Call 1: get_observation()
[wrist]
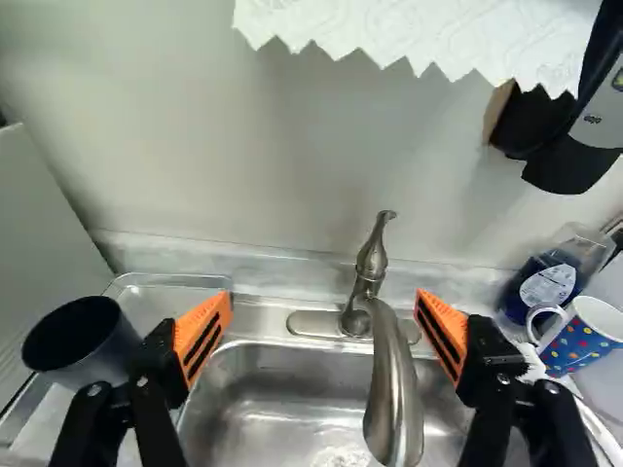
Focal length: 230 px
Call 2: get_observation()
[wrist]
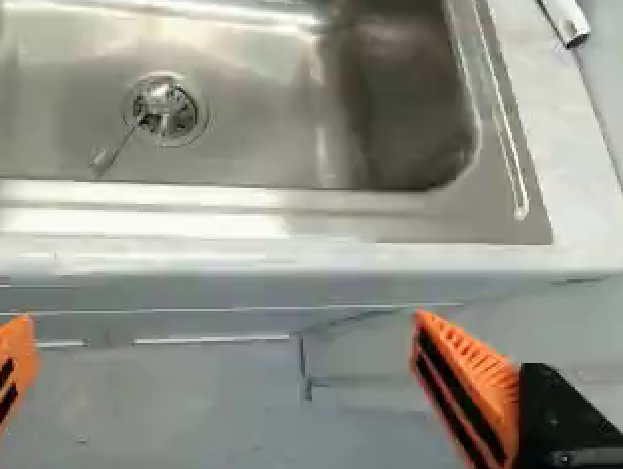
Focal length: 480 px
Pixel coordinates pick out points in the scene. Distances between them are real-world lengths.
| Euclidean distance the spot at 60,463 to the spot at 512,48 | 1102 millimetres |
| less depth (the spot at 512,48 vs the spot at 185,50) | the spot at 512,48 |
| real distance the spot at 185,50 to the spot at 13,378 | 569 millimetres |
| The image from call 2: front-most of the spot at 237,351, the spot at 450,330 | the spot at 450,330 |
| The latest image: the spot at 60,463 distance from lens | 966 millimetres |
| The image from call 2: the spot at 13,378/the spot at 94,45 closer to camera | the spot at 13,378 |
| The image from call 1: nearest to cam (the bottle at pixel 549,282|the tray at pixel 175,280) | the bottle |
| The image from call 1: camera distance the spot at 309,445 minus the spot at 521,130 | 183 millimetres |
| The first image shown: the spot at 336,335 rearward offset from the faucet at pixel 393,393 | 240 millimetres |
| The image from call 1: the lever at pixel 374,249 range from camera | 334 millimetres |
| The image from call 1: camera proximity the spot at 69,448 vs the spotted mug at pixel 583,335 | the spot at 69,448 |
